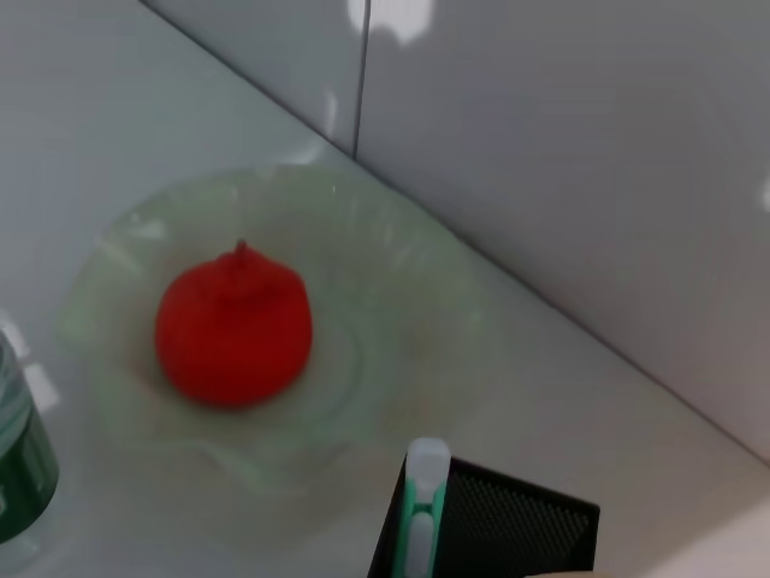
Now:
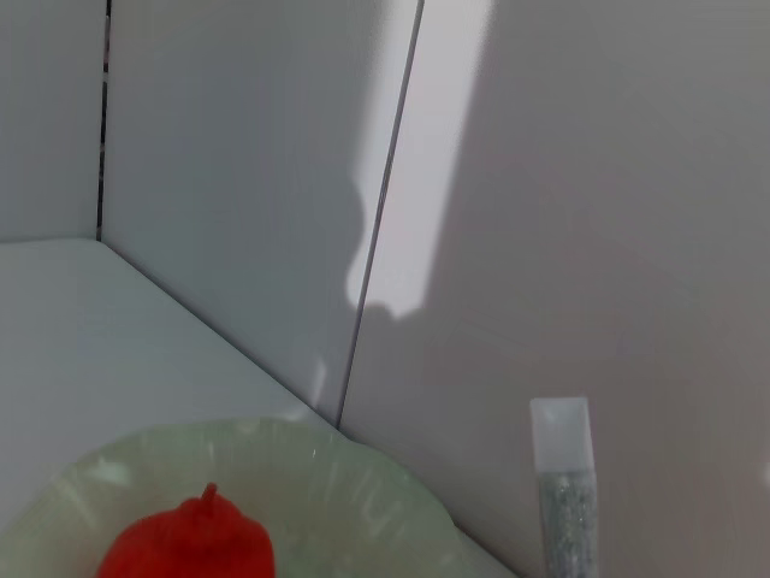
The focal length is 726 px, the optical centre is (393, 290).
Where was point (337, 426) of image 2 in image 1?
[354, 157]
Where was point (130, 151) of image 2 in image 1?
out of view
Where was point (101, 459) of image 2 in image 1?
[137, 219]
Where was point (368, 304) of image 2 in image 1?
[373, 26]
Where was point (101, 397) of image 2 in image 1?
[123, 146]
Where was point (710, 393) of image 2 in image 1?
[717, 121]
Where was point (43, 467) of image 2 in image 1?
[86, 222]
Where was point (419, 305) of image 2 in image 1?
[425, 27]
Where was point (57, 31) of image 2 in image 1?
out of view
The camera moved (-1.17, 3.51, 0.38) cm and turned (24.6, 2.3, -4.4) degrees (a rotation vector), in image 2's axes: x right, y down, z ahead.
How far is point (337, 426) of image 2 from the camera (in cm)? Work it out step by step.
In image 1: (354, 157)
Lens distortion: small
With the camera's turn undone = (354, 157) rotated by (-24.6, -2.3, 4.4) degrees = (322, 470)
Shift in y = 470 − 426 = 44 px
Pixels from centre = 470 − 290 = 180 px
Depth = (focal length × move down − pixels from centre × move ahead) ÷ shift = (726 × 3.51 − 180 × 0.38) ÷ 44 = (2548.26 − 68.4) ÷ 44 = 2479.86 ÷ 44 = 56.4 cm
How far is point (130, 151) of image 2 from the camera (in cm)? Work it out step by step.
In image 1: out of view, so can't triangulate
Depth by eye ≈ 71.8 cm
